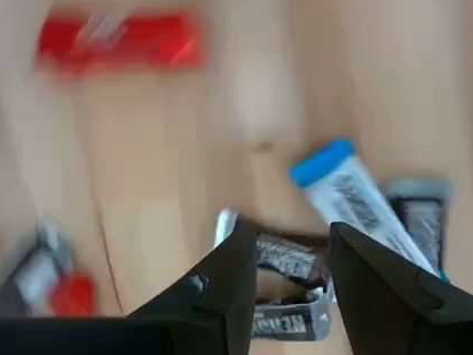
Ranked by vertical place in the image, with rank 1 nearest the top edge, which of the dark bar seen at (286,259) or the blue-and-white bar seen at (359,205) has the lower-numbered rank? The blue-and-white bar
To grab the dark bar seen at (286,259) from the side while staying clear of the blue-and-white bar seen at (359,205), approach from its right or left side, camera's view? Left
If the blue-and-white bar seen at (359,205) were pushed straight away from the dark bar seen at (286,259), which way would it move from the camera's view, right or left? Right
